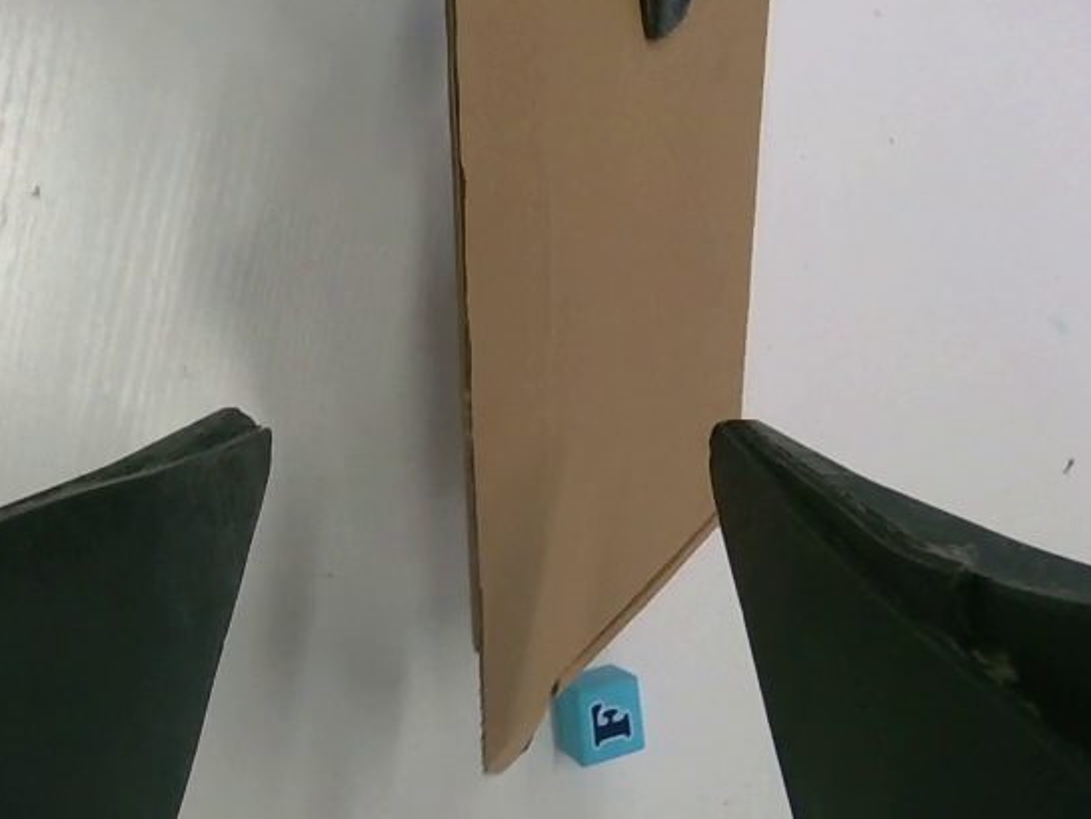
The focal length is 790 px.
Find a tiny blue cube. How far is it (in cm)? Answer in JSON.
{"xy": [598, 708], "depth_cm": 30.2}
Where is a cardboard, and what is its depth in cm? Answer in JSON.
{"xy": [604, 140], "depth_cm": 18.8}
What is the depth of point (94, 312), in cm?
26.5
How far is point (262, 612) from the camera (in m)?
0.275
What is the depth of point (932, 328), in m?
0.431
